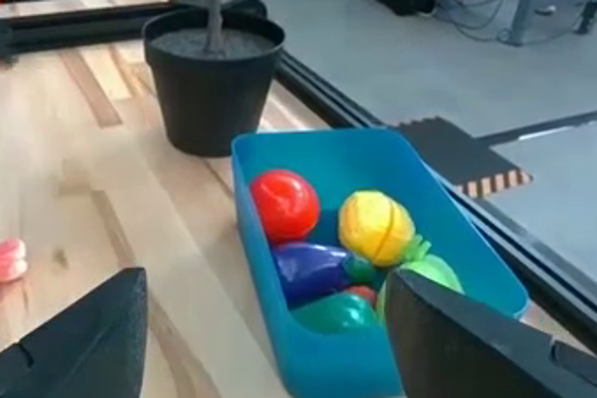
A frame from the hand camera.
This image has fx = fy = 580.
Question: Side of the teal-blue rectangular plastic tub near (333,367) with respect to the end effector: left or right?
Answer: Right

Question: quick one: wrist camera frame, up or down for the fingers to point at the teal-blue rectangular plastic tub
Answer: Down

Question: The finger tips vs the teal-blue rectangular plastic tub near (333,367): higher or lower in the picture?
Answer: Higher

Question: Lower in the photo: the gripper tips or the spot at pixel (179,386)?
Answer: The spot at pixel (179,386)

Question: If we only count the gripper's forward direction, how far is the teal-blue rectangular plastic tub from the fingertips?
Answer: Around 14.0 cm

